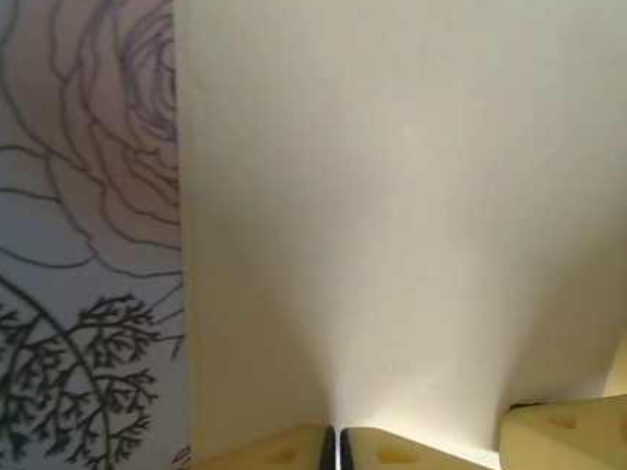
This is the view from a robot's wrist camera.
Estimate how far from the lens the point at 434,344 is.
9.9 centimetres.
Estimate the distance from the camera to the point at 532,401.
12.0 centimetres.
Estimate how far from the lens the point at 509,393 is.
11.5 centimetres.
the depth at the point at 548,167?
9.5 centimetres.
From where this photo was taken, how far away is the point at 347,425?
9.5 centimetres.
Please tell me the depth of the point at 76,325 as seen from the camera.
5.9 centimetres.
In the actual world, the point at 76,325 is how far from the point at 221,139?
2.4 centimetres.
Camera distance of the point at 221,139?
6.1 centimetres.
